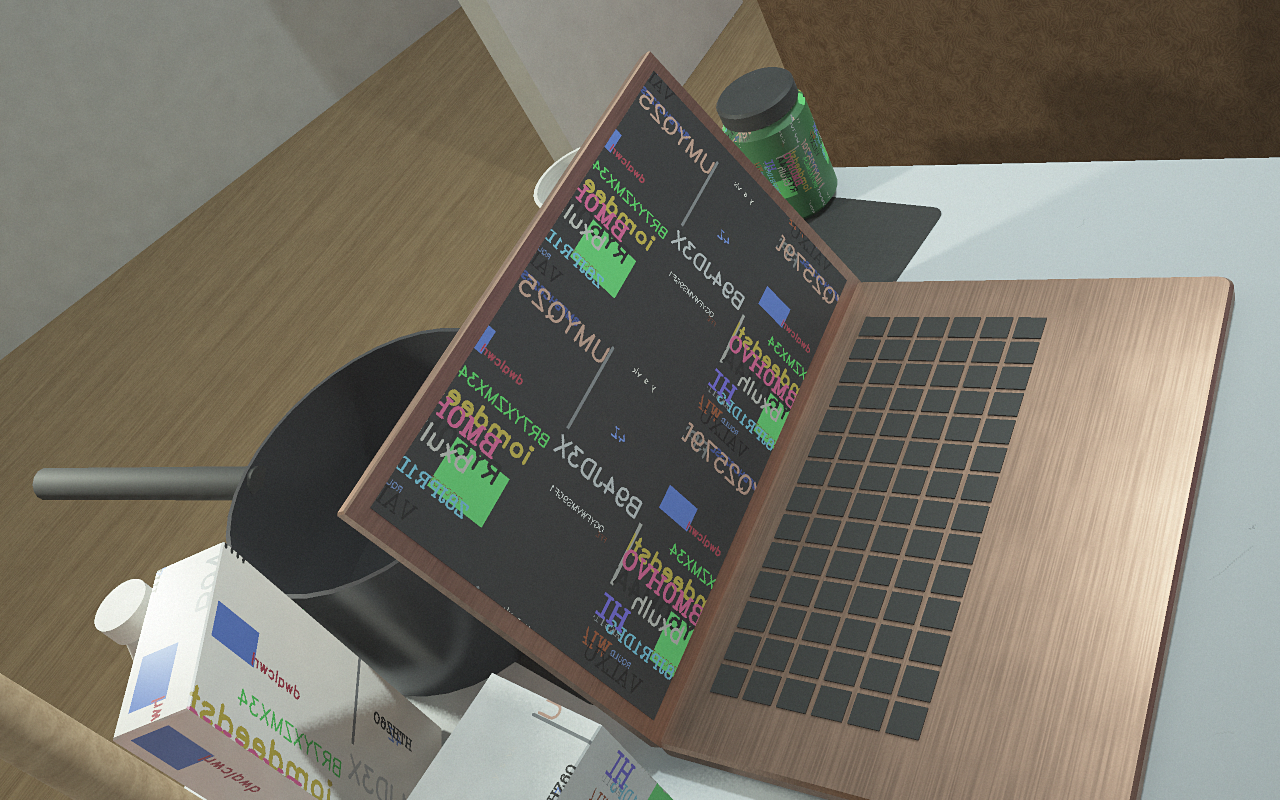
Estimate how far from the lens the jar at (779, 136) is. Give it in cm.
76.4 cm
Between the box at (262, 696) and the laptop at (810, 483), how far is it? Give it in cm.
30.8 cm
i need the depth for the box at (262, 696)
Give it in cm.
50.4 cm
